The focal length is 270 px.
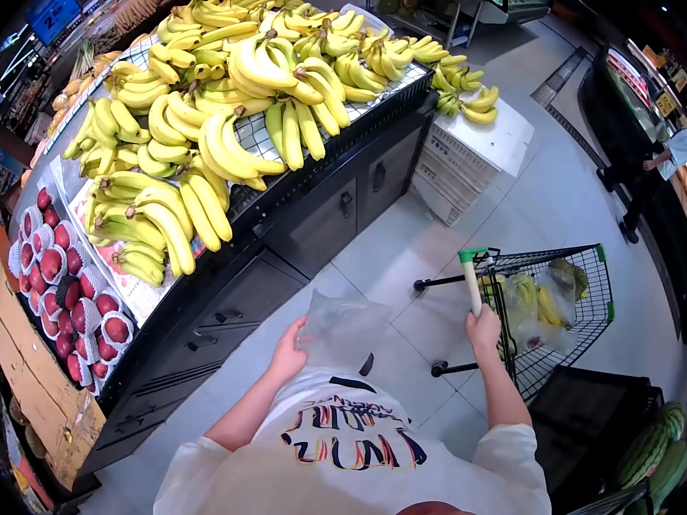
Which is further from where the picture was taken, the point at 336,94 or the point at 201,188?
the point at 336,94

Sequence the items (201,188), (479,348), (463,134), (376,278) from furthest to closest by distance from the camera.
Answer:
(376,278)
(463,134)
(201,188)
(479,348)

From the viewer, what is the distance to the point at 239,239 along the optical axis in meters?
0.663

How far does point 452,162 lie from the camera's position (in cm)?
111.0

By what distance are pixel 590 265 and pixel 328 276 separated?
4.796 ft

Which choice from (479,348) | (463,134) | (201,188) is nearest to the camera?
(479,348)

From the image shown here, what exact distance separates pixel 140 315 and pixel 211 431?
1.431 ft

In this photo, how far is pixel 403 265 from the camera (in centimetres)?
156.1

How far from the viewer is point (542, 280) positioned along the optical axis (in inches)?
36.76

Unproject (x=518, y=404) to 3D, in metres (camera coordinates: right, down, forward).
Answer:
(0.333, 0.281, 0.365)

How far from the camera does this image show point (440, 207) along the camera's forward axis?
148.6 centimetres

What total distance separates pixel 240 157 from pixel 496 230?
1.755 m

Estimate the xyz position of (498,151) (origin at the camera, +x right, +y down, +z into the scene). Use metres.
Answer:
(0.634, -0.438, 0.891)

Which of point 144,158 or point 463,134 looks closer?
point 144,158

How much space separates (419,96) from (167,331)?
3.691 feet

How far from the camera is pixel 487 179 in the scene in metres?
0.986

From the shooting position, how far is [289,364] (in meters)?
0.467

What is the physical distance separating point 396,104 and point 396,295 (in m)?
1.037

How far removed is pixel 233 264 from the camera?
2.271 feet

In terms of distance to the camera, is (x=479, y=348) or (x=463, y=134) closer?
(x=479, y=348)

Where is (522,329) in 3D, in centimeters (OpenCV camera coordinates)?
(73.2, 29.4, 87.9)

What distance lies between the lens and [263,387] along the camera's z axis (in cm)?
42.5

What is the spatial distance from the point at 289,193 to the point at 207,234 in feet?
0.846
